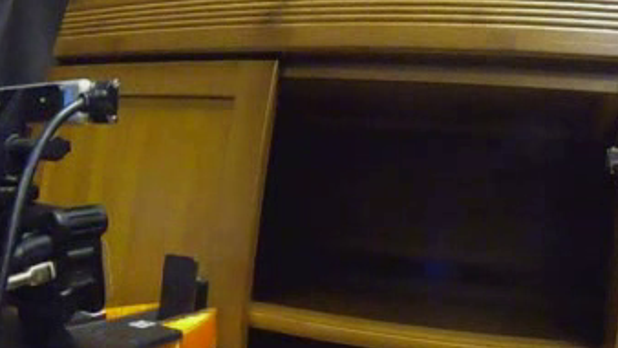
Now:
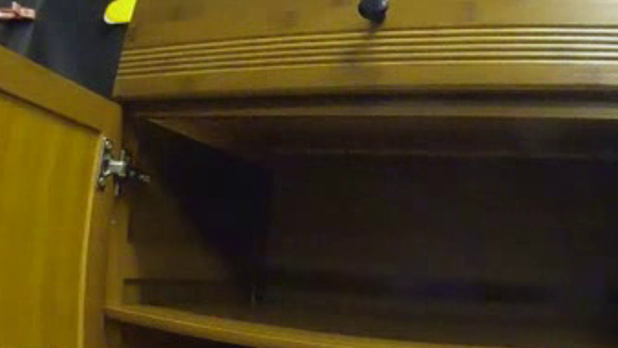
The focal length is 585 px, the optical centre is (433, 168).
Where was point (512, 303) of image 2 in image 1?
[448, 282]
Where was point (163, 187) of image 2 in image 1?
hidden
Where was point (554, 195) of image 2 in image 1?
[498, 173]
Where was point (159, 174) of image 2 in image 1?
hidden
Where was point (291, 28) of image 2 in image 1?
out of view
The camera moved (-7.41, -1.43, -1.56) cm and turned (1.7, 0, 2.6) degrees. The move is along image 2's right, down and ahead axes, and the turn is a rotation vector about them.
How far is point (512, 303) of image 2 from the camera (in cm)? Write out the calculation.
Same point in image 1: (448, 282)
Lens distortion: too large to triangulate
Depth by eye ≈ 72.5 cm
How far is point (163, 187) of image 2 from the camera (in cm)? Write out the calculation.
Same point in image 1: hidden, so can't triangulate
Depth by eye ≈ 57.3 cm
